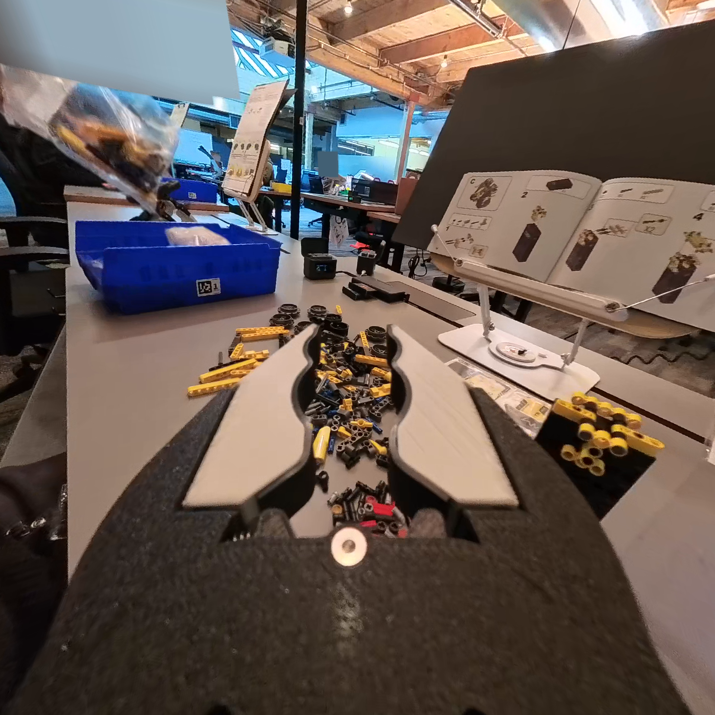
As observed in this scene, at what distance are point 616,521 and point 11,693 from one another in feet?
1.342

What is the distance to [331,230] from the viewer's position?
3636 mm

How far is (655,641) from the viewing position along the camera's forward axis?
0.607 feet

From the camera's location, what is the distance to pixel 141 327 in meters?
0.438

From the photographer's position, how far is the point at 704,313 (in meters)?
0.289

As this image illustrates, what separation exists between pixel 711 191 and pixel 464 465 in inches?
16.80

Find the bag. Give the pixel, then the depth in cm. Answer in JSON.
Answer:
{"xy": [108, 139], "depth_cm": 42.6}

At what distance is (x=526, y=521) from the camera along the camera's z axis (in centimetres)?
6.0

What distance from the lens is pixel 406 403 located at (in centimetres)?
9.6

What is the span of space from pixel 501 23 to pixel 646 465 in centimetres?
650.7

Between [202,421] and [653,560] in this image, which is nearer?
[202,421]

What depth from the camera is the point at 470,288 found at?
11.730 feet

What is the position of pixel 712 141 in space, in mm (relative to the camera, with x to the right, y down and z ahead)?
(346, -211, 292)

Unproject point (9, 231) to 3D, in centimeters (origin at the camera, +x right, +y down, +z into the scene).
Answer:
(-128.0, -46.2, 110.4)

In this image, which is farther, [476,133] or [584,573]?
[476,133]

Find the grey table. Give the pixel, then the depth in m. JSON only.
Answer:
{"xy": [127, 387], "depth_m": 0.323}

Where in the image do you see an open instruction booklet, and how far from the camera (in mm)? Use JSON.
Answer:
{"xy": [580, 232], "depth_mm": 351}

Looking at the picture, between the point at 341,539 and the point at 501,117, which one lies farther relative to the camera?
the point at 501,117

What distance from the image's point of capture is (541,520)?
0.060m

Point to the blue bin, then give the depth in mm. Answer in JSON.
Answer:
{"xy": [173, 270], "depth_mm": 473}

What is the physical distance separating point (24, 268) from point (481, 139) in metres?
1.526
